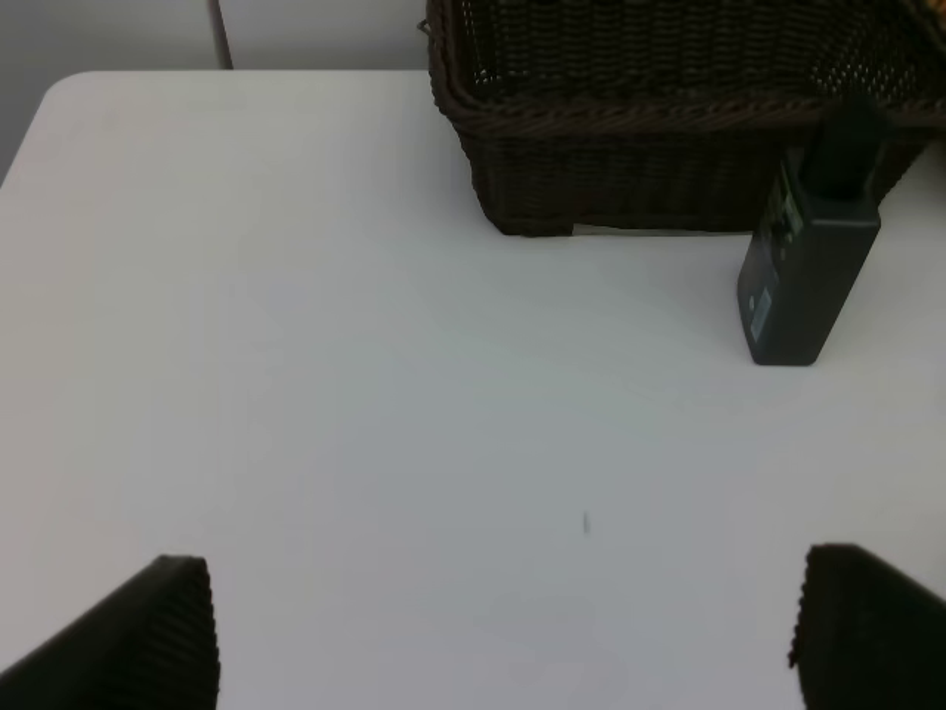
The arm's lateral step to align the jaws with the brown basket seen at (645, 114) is 82 millimetres right.
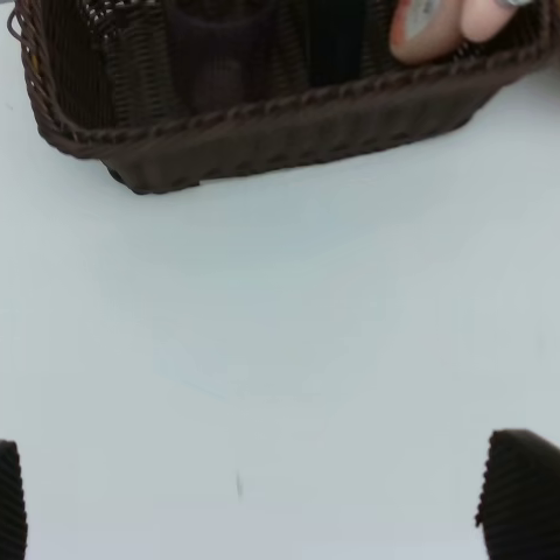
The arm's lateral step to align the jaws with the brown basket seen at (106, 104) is 86 millimetres left.
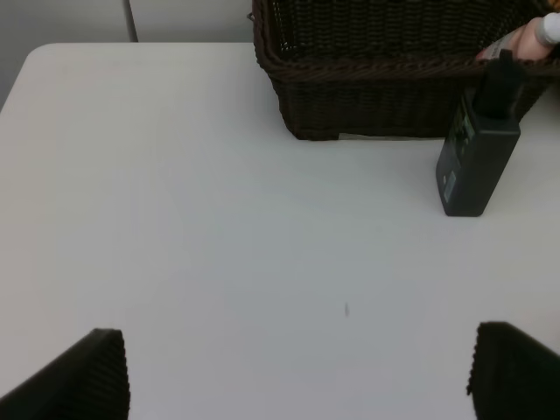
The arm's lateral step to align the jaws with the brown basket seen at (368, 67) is 71 millimetres right.
